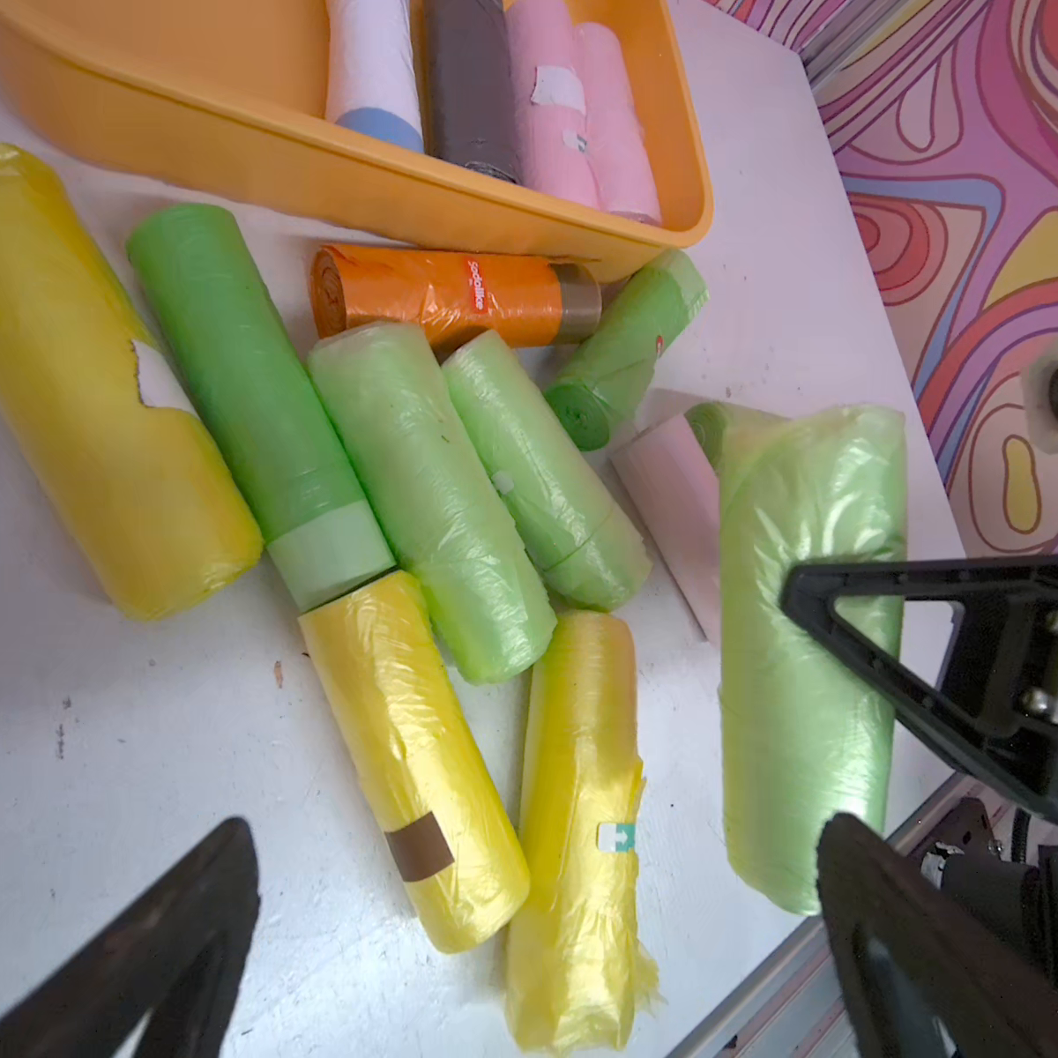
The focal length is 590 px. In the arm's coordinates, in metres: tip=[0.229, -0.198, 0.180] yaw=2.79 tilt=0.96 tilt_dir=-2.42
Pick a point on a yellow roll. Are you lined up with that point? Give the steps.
Yellow roll: at (425, 780)
Where the gripper would land, going straight down: (287, 789)
Gap right in the image ~ 0.038 m
Gap up in the image ~ 0.003 m
Image right, in the arm's axes = (cos(yaw), sin(yaw)) = (cos(2.79), sin(2.79)) = (-0.939, 0.344)
Image up, in the arm's axes = (-sin(yaw), cos(yaw)) = (-0.344, -0.939)
Move = gap right * image right + gap up * image up = 0.038 * (-0.939, 0.344) + 0.003 * (-0.344, -0.939) = (-0.037, 0.010) m
New position = tip + move = (0.229, -0.198) + (-0.037, 0.010) = (0.192, -0.188) m
Length of the move = sqrt((-0.037)**2 + 0.010**2) = 0.038 m
Lined up (within 0.02 m)? 0.038 >= 0.02, so no
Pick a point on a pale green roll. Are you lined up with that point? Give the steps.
Pale green roll: at (584, 541)
Where the gripper would land, going straight down: (287, 789)
Gap right in the image ~ 0.110 m
Gap up in the image ~ 0.098 m
Image right, in the arm's axes = (cos(yaw), sin(yaw)) = (cos(2.79), sin(2.79)) = (-0.939, 0.344)
Image up, in the arm's axes = (-sin(yaw), cos(yaw)) = (-0.344, -0.939)
Move = gap right * image right + gap up * image up = 0.110 * (-0.939, 0.344) + 0.098 * (-0.344, -0.939) = (-0.137, -0.054) m
New position = tip + move = (0.229, -0.198) + (-0.137, -0.054) = (0.092, -0.252) m
Length of the move = sqrt((-0.137)**2 + (-0.054)**2) = 0.147 m
Lined up (within 0.02 m)? 0.147 >= 0.02, so no
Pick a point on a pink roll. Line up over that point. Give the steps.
Pink roll: at (548, 90)
Where the gripper would land, going straight down: (287, 789)
Gap right in the image ~ 0.086 m
Gap up in the image ~ 0.340 m
Image right, in the arm's axes = (cos(yaw), sin(yaw)) = (cos(2.79), sin(2.79)) = (-0.939, 0.344)
Image up, in the arm's axes = (-sin(yaw), cos(yaw)) = (-0.344, -0.939)
Move = gap right * image right + gap up * image up = 0.086 * (-0.939, 0.344) + 0.340 * (-0.344, -0.939) = (-0.198, -0.290) m
New position = tip + move = (0.229, -0.198) + (-0.198, -0.290) = (0.031, -0.488) m
Length of the move = sqrt((-0.198)**2 + (-0.290)**2) = 0.351 m
Lined up already (within 0.02 m)? 0.351 >= 0.02, so no
